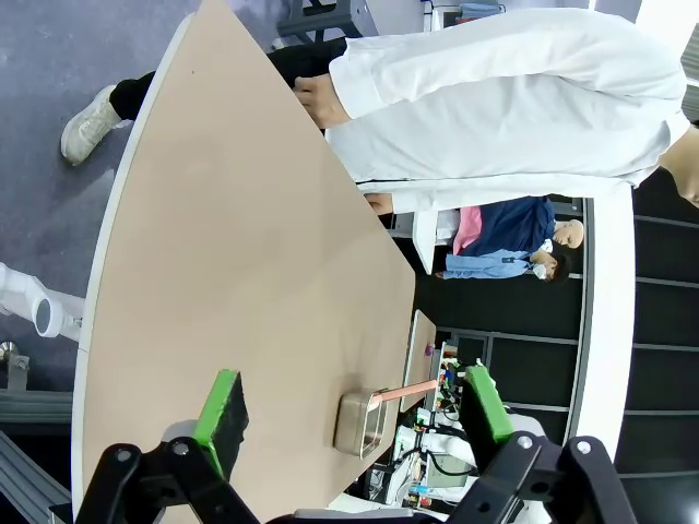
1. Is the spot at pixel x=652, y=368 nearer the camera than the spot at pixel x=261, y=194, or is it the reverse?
spot at pixel x=261, y=194
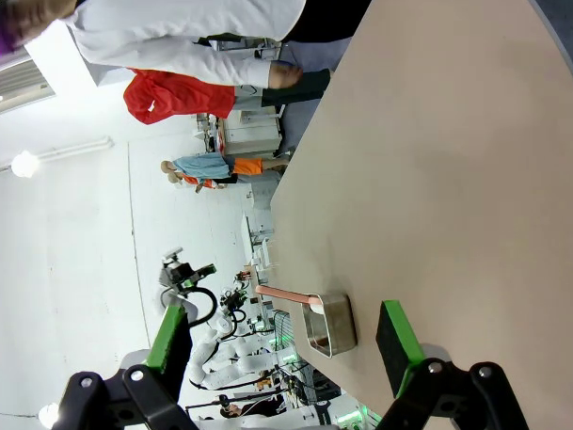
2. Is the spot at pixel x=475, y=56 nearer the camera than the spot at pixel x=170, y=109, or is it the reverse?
spot at pixel x=475, y=56
